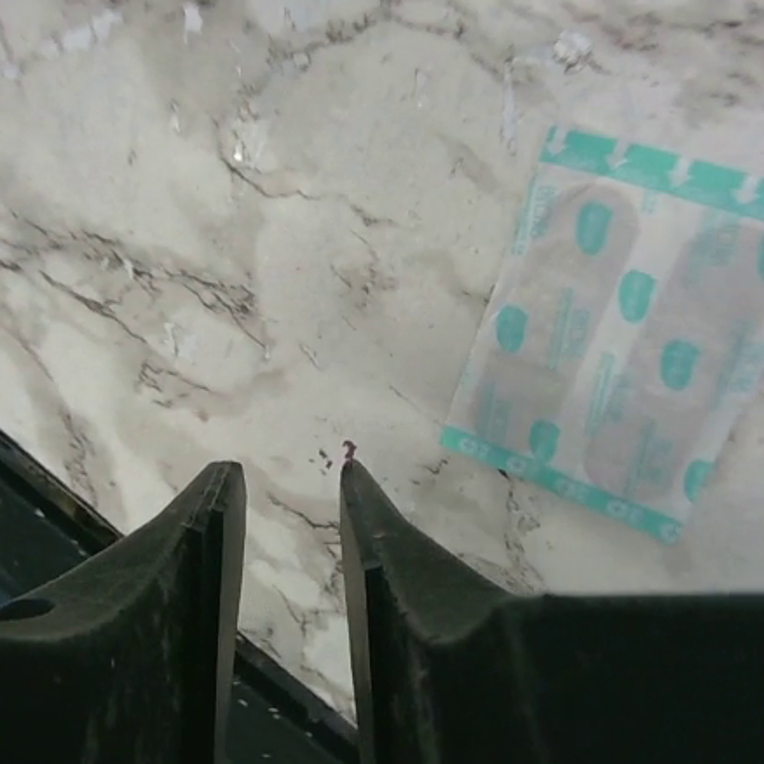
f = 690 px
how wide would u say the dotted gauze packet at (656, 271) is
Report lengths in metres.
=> Something like 0.063 m.
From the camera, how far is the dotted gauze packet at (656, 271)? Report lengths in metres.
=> 0.159 m, roughly.
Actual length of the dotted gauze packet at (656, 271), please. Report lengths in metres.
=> It's 0.089 m long.
